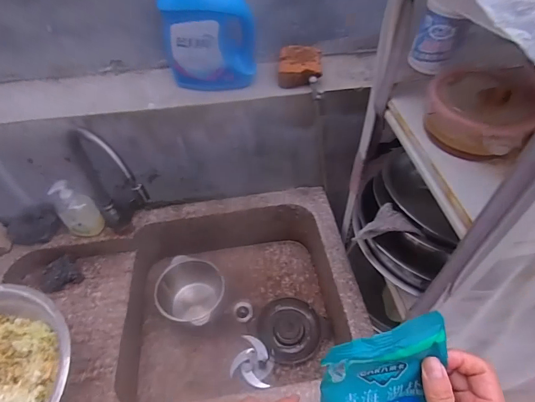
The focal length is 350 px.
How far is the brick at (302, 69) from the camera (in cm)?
77.3
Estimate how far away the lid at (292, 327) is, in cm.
90.5
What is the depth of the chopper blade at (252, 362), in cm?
83.5
